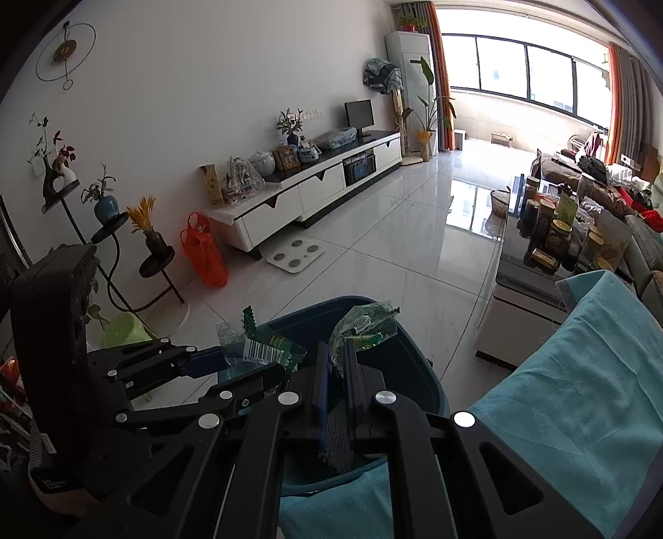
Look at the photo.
From where the camera is, is the surface at (429, 95) the more distant one compared to the surface at (385, 407)? Write 1 for yes and 0 for no.
Answer: 1
From where the camera is, is the surface at (521, 286) the more distant one compared to the surface at (211, 474)? Write 1 for yes and 0 for no.
Answer: 1
From where the camera is, is the surface at (233, 430) the more distant one compared to the surface at (512, 298)? Write 1 for yes and 0 for no.
Answer: 0
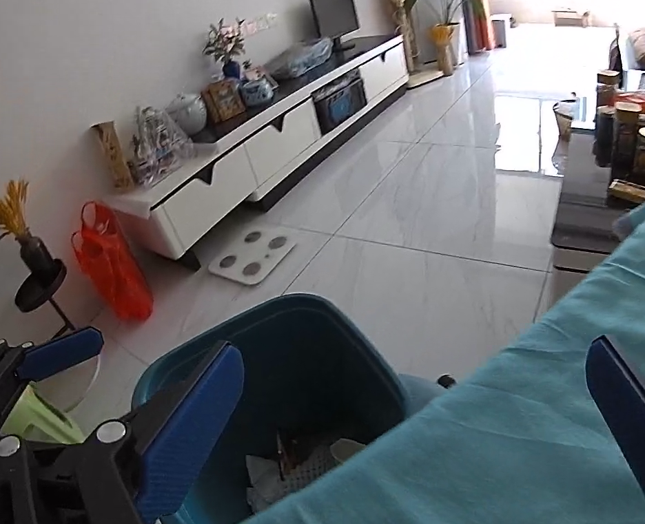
From where the camera is, is the surface at (374, 378) the more distant one compared to the surface at (613, 446)? Write 1 for yes and 0 for no.
Answer: 1
From where the camera is, is the surface at (623, 9) the more distant one compared to the surface at (546, 186)? Write 1 for yes and 0 for no.
Answer: 1
From where the camera is, is the surface at (427, 137) the more distant one compared to the surface at (273, 103)? Write 1 for yes and 0 for no.
Answer: 1
